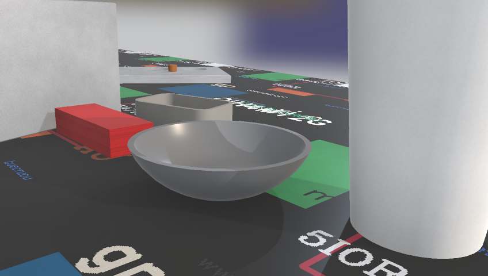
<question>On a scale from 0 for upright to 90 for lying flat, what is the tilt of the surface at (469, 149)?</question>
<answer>6°</answer>
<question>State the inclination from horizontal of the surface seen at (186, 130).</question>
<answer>62°</answer>
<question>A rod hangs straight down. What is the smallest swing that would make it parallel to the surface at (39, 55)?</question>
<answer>0°</answer>
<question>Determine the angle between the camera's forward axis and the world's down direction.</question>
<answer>75°</answer>
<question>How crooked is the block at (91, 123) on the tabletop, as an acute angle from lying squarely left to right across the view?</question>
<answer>46°</answer>
